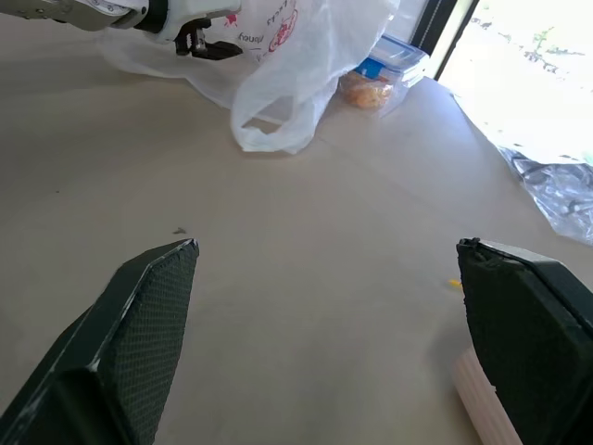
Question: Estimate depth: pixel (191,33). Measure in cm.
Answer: 39.1 cm

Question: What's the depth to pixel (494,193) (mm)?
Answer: 414 mm

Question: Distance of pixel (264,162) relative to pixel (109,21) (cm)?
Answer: 17.5 cm

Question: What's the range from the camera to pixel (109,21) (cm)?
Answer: 30.4 cm

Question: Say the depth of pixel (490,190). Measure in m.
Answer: 0.416 m

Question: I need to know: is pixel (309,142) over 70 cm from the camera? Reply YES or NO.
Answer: NO

